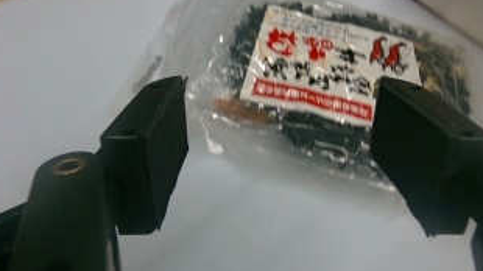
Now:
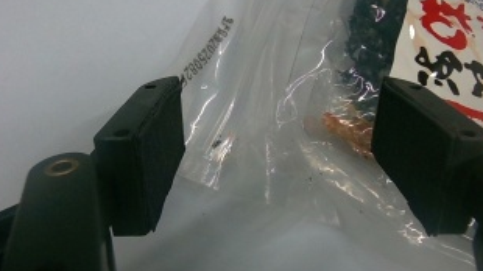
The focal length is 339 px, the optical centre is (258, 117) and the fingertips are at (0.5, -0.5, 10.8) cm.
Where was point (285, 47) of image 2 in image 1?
[190, 66]
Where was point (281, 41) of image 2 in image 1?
[186, 64]
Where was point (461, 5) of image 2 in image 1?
[293, 32]
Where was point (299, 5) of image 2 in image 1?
[197, 43]
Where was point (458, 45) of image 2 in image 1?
[287, 54]
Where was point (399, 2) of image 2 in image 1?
[256, 34]
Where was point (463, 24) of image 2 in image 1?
[292, 42]
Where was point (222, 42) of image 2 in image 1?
[155, 70]
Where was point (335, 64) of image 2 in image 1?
[218, 72]
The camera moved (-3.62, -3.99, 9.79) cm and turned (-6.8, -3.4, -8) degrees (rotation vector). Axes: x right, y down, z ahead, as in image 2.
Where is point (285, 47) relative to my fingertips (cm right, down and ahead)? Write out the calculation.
In image 1: (190, 66)
Lens distortion: small
Without the rotation = (190, 66) rotated by (6.8, 3.4, 8) degrees = (220, 17)
Disparity in x = 220 - 285 = -65 px
Pixels from centre = 220 - 258 = -38 px
Depth = (focal length * move right - pixels from centre * move ahead) / disparity = (339 * (-3.62) - (-38) * 9.79) / (-65) = (-1227.18 - (-372.02)) / (-65) = -855.16 / (-65) = 13.2 cm
Right of the camera = (x - centre x) * depth / focal length = (285 - 258) * 13.2 / 339 = 1.1 cm
Down from the camera = (y - centre y) * depth / focal length = (47 - 117) * 13.2 / 339 = -2.7 cm
Offset = (right, down, depth) - fingertips = (1.1, -2.7, 13.2) - (0.5, -0.5, 10.8) = (0.6, -2.2, 2.4) cm
Between the fingers? no
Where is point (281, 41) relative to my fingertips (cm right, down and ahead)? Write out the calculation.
In image 1: (186, 64)
Lens distortion: small
Without the rotation = (186, 64) rotated by (6.8, 3.4, 8) degrees = (216, 14)
Disparity in x = 216 - 281 = -65 px
Pixels from centre = 216 - 258 = -42 px
Depth = (focal length * move right - pixels from centre * move ahead) / disparity = (339 * (-3.62) - (-42) * 9.79) / (-65) = (-1227.18 - (-411.18)) / (-65) = -816 / (-65) = 12.6 cm
Right of the camera = (x - centre x) * depth / focal length = (281 - 258) * 12.6 / 339 = 0.9 cm
Down from the camera = (y - centre y) * depth / focal length = (41 - 117) * 12.6 / 339 = -2.8 cm
Offset = (right, down, depth) - fingertips = (0.9, -2.8, 12.6) - (0.5, -0.5, 10.8) = (0.4, -2.3, 1.8) cm
Between the fingers? no
